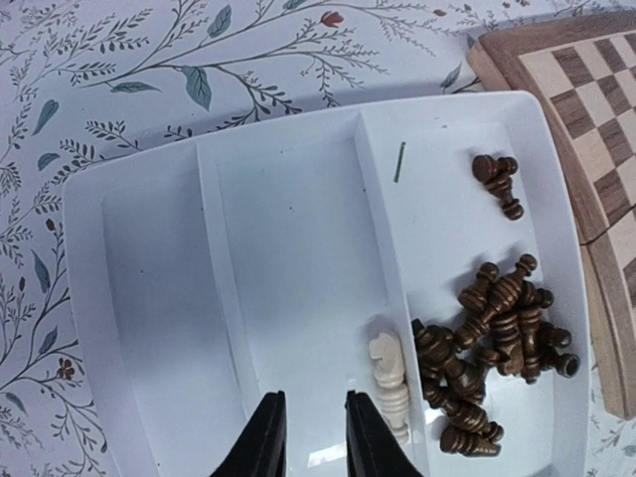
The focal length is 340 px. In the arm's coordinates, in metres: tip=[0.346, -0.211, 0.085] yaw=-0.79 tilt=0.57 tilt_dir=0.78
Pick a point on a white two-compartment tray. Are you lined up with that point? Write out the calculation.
White two-compartment tray: pixel (241, 257)
Going straight down, the gripper lands at: (317, 351)
Error right in the picture: about -0.040 m
Error up in the picture: about 0.049 m
Picture right, in the arm's axes = (cos(yaw), sin(yaw)) = (cos(-0.79), sin(-0.79)) = (0.704, -0.710)
Picture up, in the arm's axes = (-sin(yaw), cos(yaw)) = (0.710, 0.704)
Move = error right * picture right + error up * picture up = -0.040 * (0.704, -0.710) + 0.049 * (0.710, 0.704) = (0.007, 0.063) m
New position = tip + move = (0.346, -0.211) + (0.007, 0.063) = (0.353, -0.148) m
Distance to move = sqrt(0.007^2 + 0.063^2) = 0.063 m
Lined up (within 0.02 m)? 0.063 >= 0.02, so no
